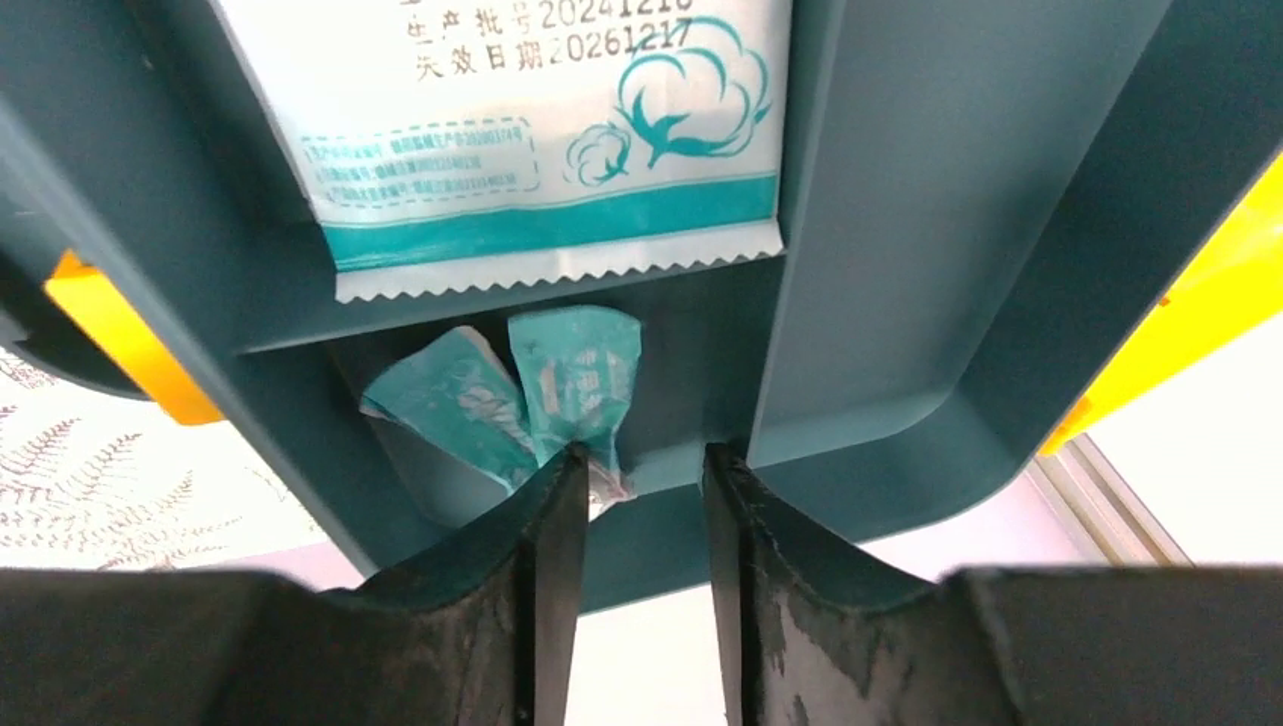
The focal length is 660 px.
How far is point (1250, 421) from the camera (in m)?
0.309
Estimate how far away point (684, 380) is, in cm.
13.7
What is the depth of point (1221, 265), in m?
0.228
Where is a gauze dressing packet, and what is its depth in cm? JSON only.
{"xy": [531, 139], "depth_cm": 7.4}
